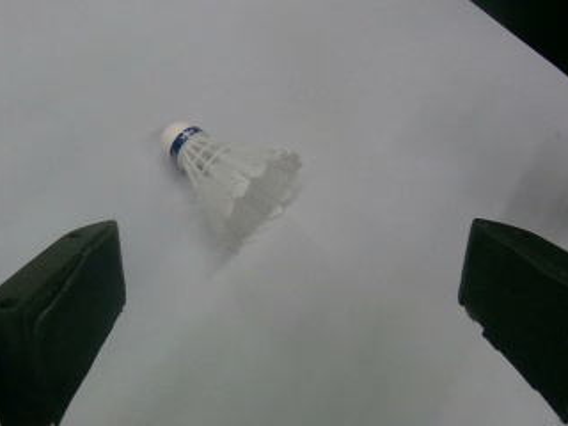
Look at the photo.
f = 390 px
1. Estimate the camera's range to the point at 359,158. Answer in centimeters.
Roughly 27.9 centimeters from the viewpoint.
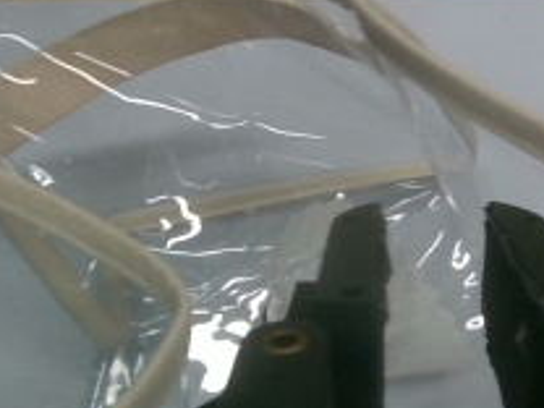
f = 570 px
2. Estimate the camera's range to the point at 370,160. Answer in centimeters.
Roughly 32.5 centimeters from the viewpoint.
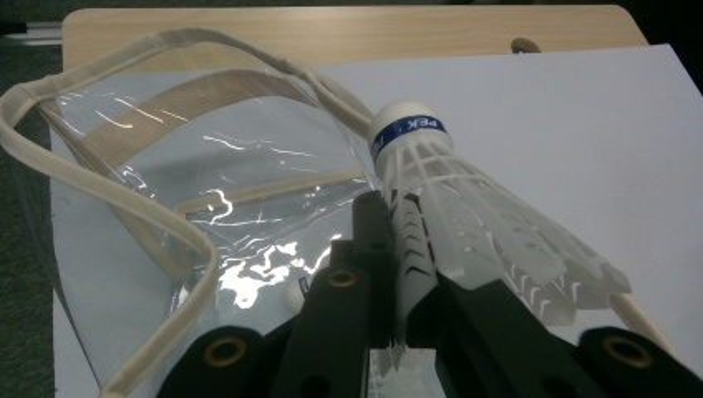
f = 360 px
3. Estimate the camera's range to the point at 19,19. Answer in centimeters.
Roughly 96.0 centimeters from the viewpoint.
